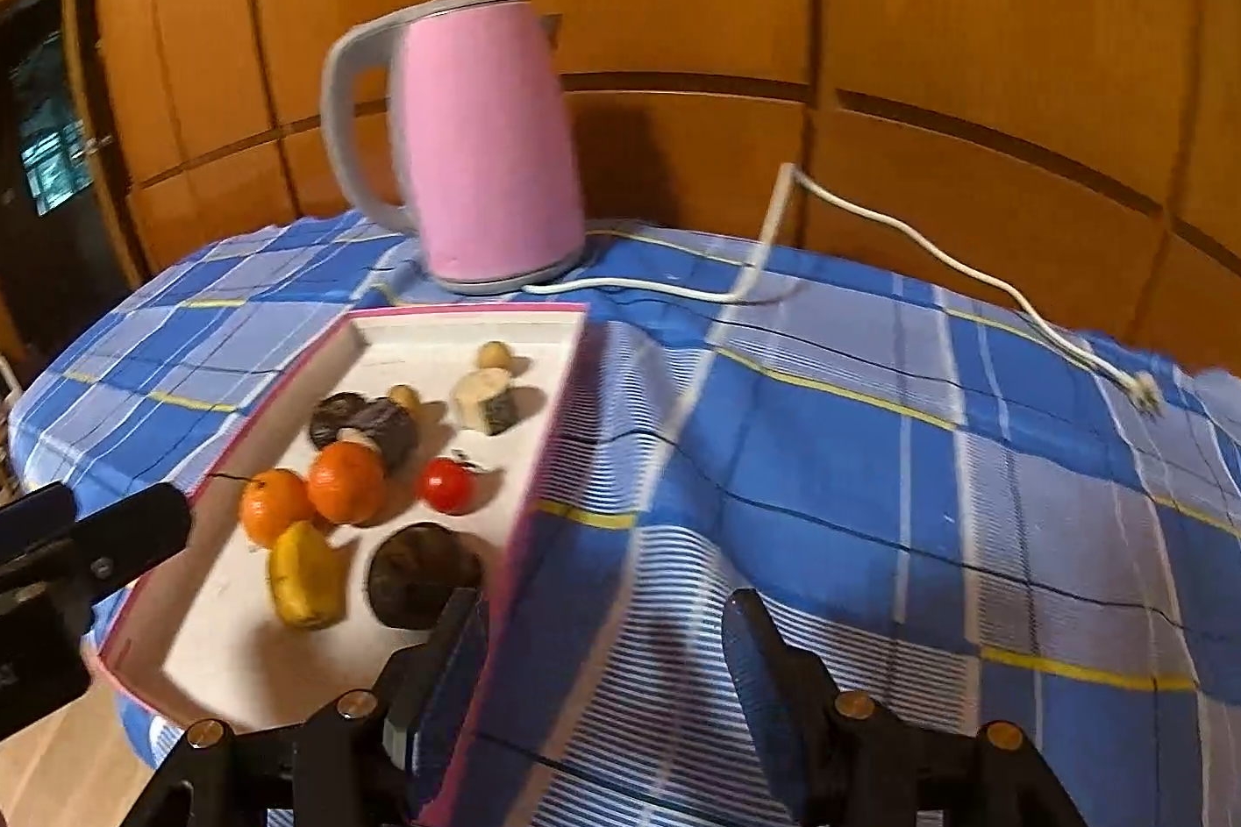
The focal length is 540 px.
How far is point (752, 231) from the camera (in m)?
0.484
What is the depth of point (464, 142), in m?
0.329
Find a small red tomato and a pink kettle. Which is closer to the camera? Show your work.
Small red tomato: at (445, 484), depth ≈ 23.4 cm
Pink kettle: at (489, 151), depth ≈ 33.6 cm
Comparison: 23.4 < 33.6
Answer: small red tomato
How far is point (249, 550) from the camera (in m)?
0.233
